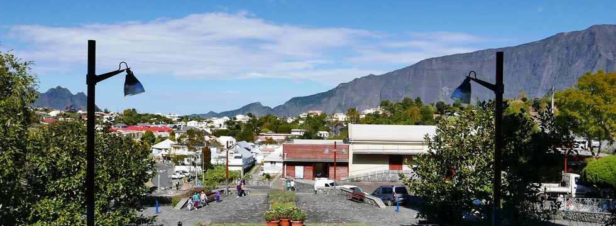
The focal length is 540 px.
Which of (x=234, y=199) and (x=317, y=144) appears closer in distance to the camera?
(x=234, y=199)

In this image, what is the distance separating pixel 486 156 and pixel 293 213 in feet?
35.1

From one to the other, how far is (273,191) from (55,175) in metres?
23.4

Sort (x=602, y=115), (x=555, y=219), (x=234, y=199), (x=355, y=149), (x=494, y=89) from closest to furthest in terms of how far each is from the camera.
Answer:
(x=494, y=89), (x=555, y=219), (x=234, y=199), (x=602, y=115), (x=355, y=149)

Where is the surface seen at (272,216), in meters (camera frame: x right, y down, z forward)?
(-1.53, 4.46, 23.11)

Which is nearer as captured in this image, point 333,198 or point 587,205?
point 587,205

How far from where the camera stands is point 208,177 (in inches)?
2130

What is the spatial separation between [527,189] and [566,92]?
123ft

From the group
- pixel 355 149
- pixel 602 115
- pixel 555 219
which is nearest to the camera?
pixel 555 219

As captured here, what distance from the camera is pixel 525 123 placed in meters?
14.3

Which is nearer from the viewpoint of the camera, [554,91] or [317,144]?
[554,91]

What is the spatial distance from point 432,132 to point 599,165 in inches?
1078

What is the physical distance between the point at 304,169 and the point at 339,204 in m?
22.0

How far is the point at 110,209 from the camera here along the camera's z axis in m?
14.0

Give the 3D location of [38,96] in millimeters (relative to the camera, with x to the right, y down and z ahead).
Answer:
(-12437, -740, 24766)

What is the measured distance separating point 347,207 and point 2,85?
64.5 feet

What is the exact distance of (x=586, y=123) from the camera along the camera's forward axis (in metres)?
44.8

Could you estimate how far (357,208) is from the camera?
31.1 metres

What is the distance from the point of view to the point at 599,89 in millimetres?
45031

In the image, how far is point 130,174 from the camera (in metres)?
13.9

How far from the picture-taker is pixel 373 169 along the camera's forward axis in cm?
5347

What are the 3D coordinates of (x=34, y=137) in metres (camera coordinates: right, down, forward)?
(-7.08, 0.63, 13.87)

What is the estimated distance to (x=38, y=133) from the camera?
1599cm
